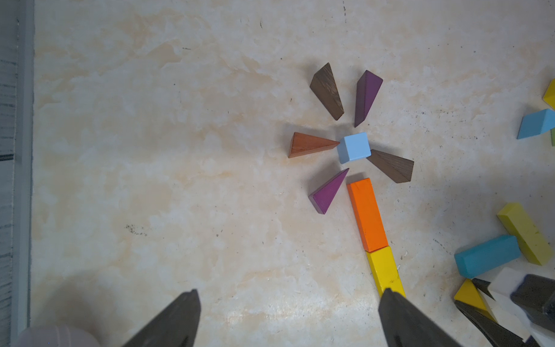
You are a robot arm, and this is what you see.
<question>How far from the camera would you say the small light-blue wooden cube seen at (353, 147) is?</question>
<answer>~25.2 centimetres</answer>
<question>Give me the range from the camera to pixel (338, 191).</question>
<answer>~27.4 centimetres</answer>
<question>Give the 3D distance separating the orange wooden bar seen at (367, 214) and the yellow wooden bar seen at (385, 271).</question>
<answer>~7.3 centimetres</answer>
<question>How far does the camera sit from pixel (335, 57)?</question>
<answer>~29.2 centimetres</answer>
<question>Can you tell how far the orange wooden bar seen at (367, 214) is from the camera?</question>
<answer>~26.1 centimetres</answer>
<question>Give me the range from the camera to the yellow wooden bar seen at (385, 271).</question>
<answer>~25.6 centimetres</answer>
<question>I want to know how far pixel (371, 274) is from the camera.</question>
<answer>~26.6 centimetres</answer>
